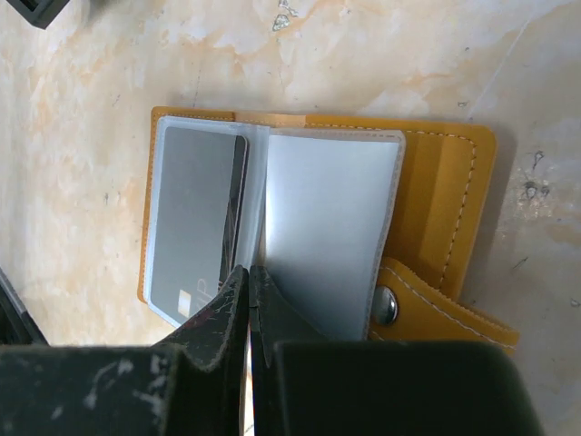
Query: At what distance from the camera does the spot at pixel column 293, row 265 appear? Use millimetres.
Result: roughly 127 millimeters
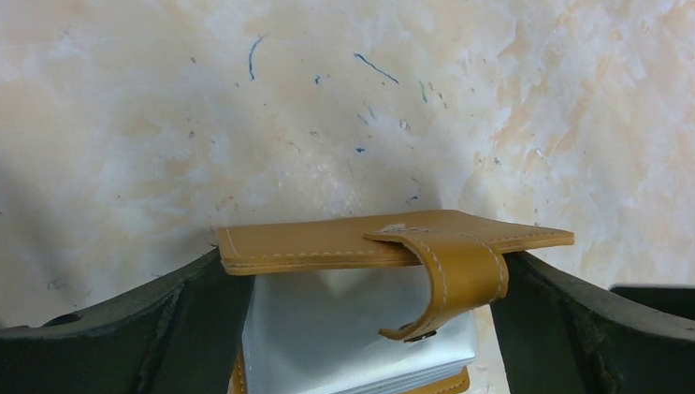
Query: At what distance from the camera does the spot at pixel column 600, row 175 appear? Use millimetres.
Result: roughly 234 millimeters
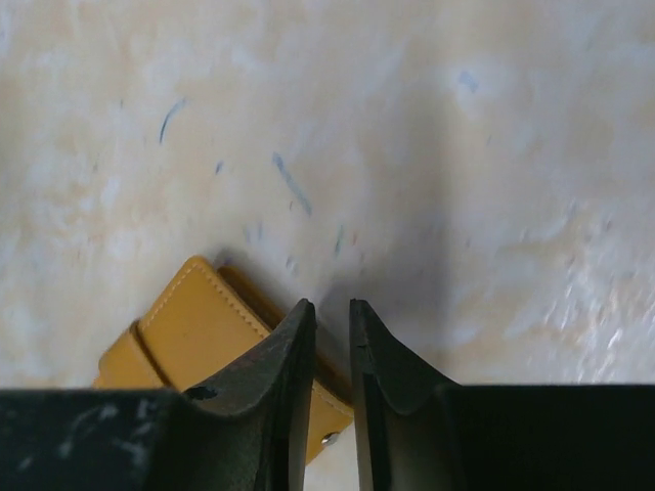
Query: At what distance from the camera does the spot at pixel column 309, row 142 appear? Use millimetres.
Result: roughly 153 millimeters
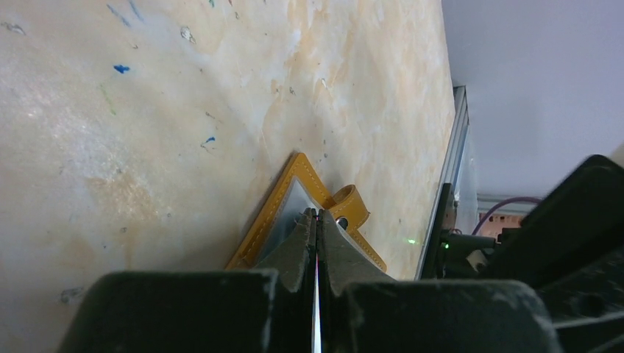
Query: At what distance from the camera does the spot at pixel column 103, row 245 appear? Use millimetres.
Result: roughly 84 millimeters
